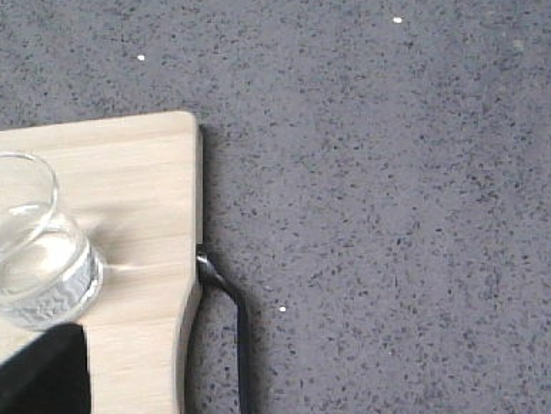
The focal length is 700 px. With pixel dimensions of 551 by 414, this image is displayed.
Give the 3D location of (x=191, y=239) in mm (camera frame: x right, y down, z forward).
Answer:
(-36, 14, 312)

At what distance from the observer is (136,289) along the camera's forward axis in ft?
0.986

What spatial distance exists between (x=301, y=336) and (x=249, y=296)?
0.102ft

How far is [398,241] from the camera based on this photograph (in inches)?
12.59

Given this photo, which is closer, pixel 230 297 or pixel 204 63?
pixel 230 297

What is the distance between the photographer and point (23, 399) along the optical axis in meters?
0.095

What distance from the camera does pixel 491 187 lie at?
33.1cm

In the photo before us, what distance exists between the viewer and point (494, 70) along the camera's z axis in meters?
0.377

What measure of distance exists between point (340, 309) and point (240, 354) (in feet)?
0.155

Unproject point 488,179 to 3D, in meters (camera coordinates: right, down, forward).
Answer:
(0.104, -0.014, 0.334)

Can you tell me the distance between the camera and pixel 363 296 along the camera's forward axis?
0.305 metres

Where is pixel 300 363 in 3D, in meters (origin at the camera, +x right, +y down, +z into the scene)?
(0.011, 0.064, 0.291)

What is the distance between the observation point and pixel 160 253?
310 mm

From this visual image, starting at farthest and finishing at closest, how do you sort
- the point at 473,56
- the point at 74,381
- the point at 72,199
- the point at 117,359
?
1. the point at 473,56
2. the point at 72,199
3. the point at 117,359
4. the point at 74,381

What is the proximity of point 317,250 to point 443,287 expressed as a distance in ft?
0.195

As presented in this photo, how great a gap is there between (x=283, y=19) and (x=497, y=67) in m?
0.132

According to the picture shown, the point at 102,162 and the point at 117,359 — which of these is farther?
the point at 102,162

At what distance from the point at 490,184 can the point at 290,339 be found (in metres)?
0.123

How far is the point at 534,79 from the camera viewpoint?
0.370 m

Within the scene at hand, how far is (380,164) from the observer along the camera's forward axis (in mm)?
348

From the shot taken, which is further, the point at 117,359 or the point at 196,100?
the point at 196,100

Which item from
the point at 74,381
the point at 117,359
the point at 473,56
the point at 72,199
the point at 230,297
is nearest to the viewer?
the point at 74,381

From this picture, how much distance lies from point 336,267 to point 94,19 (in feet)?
0.775
